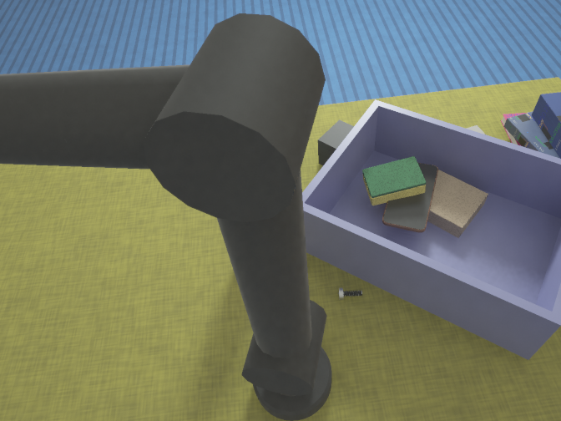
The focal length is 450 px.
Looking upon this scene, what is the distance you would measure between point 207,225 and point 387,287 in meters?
0.351

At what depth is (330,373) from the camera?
625 millimetres

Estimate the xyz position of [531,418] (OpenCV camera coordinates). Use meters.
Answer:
(0.340, 0.281, 0.594)

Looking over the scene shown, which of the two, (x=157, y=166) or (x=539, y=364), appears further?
(x=539, y=364)

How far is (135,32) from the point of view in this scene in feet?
8.774

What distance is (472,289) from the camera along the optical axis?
0.598 m

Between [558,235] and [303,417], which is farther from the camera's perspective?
[558,235]

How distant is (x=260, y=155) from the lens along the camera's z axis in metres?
0.229

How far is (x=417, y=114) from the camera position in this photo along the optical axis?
0.816m

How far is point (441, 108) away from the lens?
3.290 ft

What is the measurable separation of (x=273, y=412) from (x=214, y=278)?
253mm

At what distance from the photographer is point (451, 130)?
0.787 m

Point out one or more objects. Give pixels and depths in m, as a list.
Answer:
- box (454,204): 0.788 m
- sponge (394,180): 0.788 m

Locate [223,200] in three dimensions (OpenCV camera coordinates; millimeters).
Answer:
(-34, -6, 267)

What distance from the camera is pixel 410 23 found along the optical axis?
8.196ft

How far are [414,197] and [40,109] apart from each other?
641 mm

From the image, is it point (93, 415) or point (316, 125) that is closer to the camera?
point (93, 415)

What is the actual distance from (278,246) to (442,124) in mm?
575
